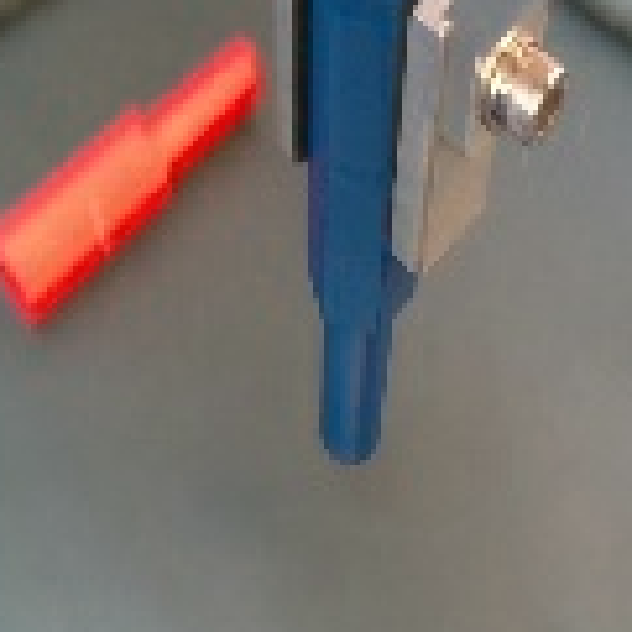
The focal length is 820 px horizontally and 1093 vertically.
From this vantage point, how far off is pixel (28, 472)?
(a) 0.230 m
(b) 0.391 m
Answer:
a
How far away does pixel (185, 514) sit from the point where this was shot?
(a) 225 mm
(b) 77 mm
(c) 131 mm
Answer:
a
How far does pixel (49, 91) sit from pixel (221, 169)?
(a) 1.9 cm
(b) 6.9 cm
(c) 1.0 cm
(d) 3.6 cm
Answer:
b
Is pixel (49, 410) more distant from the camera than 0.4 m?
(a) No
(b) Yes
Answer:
a
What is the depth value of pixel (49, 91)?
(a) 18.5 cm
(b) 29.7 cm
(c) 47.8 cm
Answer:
b
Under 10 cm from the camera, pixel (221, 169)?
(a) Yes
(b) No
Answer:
b
